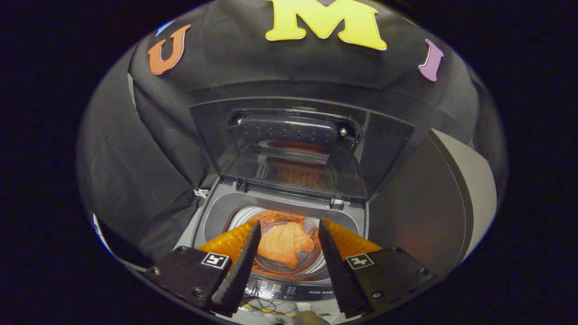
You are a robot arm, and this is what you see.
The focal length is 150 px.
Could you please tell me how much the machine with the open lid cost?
I can't tell from the photo.
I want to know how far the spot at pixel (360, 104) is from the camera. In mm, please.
444
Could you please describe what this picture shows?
A wide-angle view shows a gripper with black and orange fingers over an open-lidded machine with orange-brown cloth inside, in front of dark fabric with colorful letters on it.
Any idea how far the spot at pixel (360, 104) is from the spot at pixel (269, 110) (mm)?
410
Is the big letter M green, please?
No, the big letter M is yellow.
